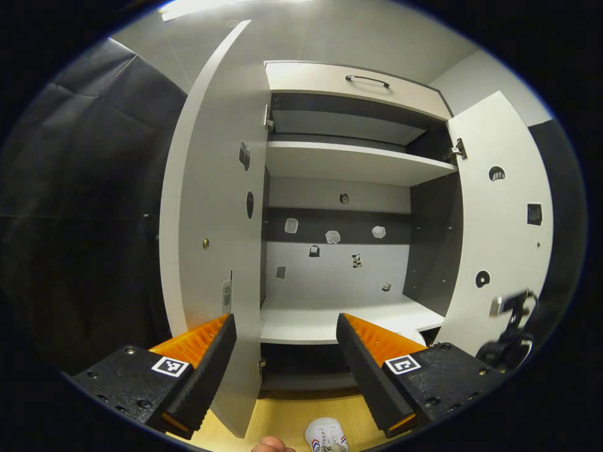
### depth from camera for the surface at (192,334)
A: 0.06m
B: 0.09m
B

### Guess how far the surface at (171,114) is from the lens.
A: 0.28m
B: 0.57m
B

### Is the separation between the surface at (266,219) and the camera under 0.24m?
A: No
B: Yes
A

